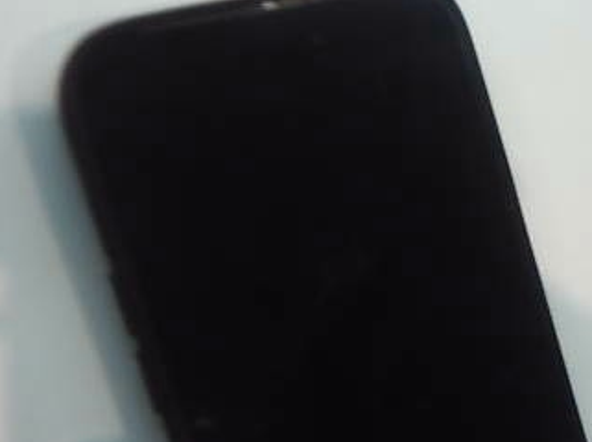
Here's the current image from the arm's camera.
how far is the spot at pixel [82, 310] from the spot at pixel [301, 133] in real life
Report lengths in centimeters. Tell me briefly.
roughly 4.9 cm
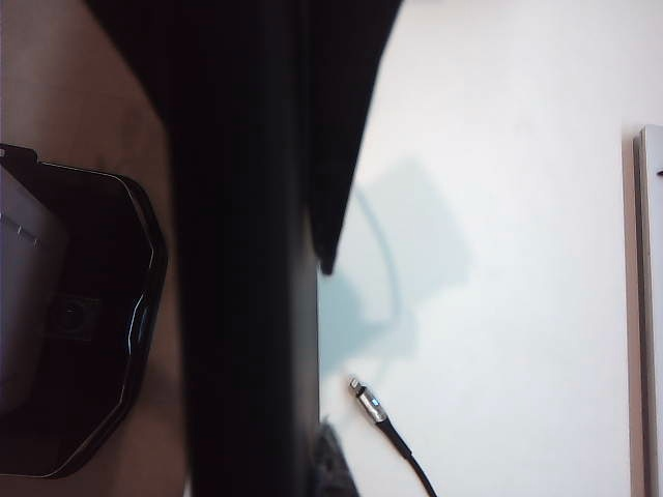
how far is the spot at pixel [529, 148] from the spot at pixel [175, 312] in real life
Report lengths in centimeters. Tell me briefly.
roughly 24.3 cm
